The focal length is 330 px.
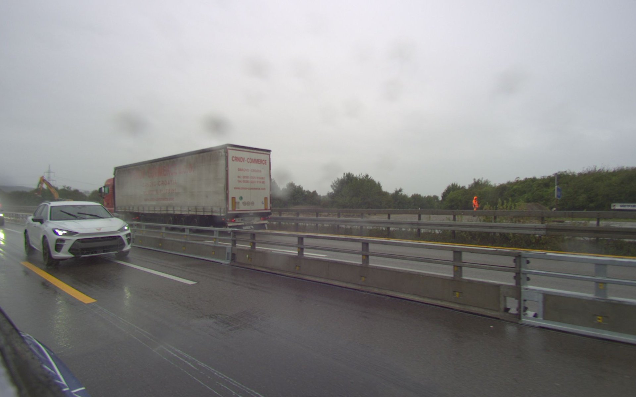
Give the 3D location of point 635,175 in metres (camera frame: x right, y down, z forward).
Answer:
(33.56, -2.22, 34.44)

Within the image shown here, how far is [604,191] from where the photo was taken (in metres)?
35.3

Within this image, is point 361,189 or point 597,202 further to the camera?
point 361,189

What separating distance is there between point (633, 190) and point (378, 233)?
34981 mm

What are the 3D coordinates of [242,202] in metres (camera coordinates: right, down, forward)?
(-2.91, 0.19, 13.58)

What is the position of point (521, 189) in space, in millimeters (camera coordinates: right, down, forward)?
(30182, -1090, 47924)

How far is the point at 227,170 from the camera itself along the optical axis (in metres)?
14.4

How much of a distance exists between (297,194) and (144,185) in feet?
35.7

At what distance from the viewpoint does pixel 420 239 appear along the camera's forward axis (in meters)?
12.6

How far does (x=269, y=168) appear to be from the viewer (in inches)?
550

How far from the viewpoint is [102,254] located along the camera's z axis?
963cm

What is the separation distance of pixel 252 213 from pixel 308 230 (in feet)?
13.6

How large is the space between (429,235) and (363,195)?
51.8m

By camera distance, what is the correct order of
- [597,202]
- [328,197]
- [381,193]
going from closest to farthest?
[597,202] → [381,193] → [328,197]

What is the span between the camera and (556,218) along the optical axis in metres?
9.94

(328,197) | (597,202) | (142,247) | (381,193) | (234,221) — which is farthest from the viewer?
(328,197)

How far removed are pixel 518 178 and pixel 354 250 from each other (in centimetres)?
5076

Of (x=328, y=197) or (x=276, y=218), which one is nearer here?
(x=276, y=218)

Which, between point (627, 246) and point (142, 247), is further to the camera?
point (142, 247)

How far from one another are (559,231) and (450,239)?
3.25 m

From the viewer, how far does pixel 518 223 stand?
10.7 metres

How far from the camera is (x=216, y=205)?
14.8m

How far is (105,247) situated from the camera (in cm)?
965
